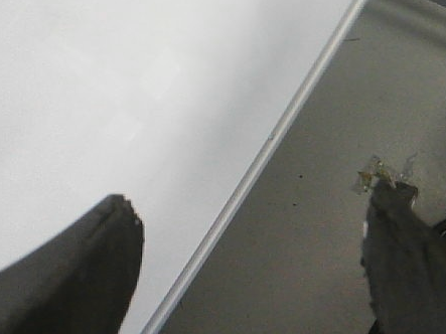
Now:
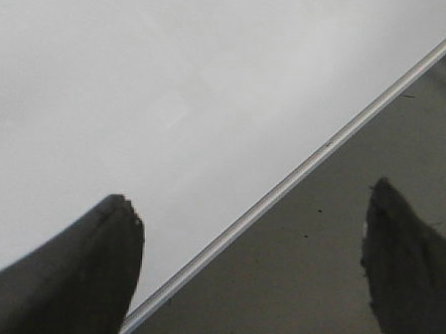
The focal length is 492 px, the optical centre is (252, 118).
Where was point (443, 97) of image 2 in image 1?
[386, 30]
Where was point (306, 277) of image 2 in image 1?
[305, 244]
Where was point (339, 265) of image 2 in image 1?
[333, 223]
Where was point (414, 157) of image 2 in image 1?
[374, 98]
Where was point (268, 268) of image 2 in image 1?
[267, 247]
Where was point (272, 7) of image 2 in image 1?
[165, 28]
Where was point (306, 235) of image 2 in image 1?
[294, 205]
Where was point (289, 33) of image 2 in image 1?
[193, 47]
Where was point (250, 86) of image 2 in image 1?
[169, 113]
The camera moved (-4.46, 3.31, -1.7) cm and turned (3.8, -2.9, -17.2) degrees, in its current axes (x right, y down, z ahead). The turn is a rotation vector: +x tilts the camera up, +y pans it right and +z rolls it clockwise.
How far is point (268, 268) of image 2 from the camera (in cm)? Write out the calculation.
In image 1: (267, 247)
Lens distortion: small
Without the rotation = (267, 247) rotated by (-3.8, 2.9, 17.2) degrees = (248, 285)
Disparity in x = 248 - 268 = -20 px
Pixels from centre = 248 - 252 = -4 px
Depth = (focal length × move right - pixels from centre × move ahead) / disparity = (492 × (-4.46) - (-4) × (-1.7)) / (-20) = (-2194.32 - 6.8) / (-20) = -2201.12 / (-20) = 110.1 cm
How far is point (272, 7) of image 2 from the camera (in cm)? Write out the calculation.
In image 1: (165, 28)
Lens distortion: small
Without the rotation = (165, 28) rotated by (-3.8, 2.9, 17.2) degrees = (216, 44)
Disparity in x = 216 - 272 = -56 px
Pixels from centre = 216 - 252 = -36 px
Depth = (focal length × move right - pixels from centre × move ahead) / disparity = (492 × (-4.46) - (-36) × (-1.7)) / (-56) = (-2194.32 - 61.2) / (-56) = -2255.52 / (-56) = 40.3 cm
